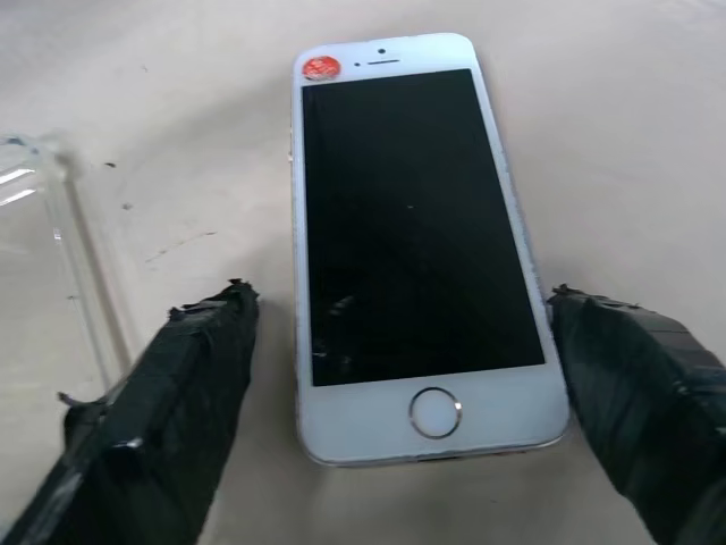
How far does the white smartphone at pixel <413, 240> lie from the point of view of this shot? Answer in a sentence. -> The range from the camera to the white smartphone at pixel <413, 240> is 10.3 cm.
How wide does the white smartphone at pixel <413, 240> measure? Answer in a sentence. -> A grasp on the white smartphone at pixel <413, 240> requires a jaw opening of about 5.3 cm.
